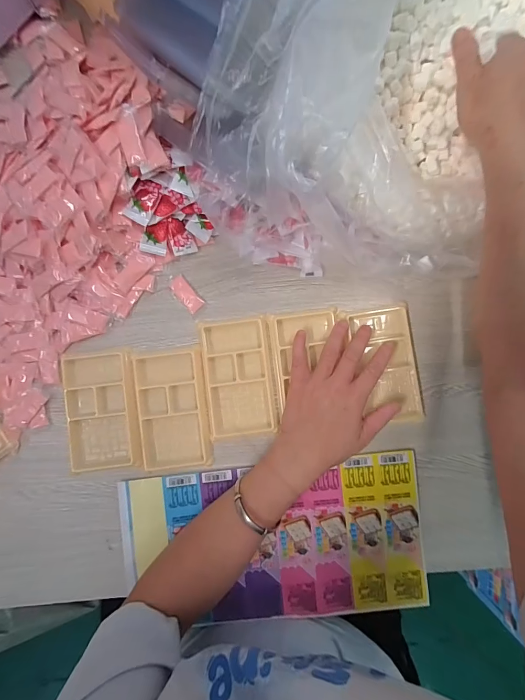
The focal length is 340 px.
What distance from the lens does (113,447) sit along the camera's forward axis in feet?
1.261

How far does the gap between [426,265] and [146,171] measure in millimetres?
304

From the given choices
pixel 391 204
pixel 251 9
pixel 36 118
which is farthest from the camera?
pixel 36 118

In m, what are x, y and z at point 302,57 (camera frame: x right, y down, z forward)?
(0.029, -0.212, 0.245)

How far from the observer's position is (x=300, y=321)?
1.283 ft

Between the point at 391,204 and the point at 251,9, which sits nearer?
the point at 251,9

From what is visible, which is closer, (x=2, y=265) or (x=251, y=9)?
(x=251, y=9)

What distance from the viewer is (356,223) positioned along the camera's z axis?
32.3cm

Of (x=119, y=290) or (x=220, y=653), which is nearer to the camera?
(x=220, y=653)

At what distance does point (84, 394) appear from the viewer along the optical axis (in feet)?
1.264

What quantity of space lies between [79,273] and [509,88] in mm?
444

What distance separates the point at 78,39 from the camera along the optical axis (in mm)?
402

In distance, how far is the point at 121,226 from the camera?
0.367 metres

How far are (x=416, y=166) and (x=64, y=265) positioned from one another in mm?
409

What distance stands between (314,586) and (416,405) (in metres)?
0.235

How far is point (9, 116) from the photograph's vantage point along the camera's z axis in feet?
1.290

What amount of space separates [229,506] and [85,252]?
30.3 centimetres

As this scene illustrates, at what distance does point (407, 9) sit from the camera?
350 millimetres

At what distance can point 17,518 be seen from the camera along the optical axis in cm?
38.3

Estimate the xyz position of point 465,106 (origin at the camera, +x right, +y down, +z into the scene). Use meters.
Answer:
(0.189, -0.227, 0.315)

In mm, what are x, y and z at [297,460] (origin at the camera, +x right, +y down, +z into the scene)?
(36, 113, 345)

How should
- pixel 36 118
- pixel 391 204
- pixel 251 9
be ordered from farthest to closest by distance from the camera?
1. pixel 36 118
2. pixel 391 204
3. pixel 251 9

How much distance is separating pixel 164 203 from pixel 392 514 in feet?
1.411
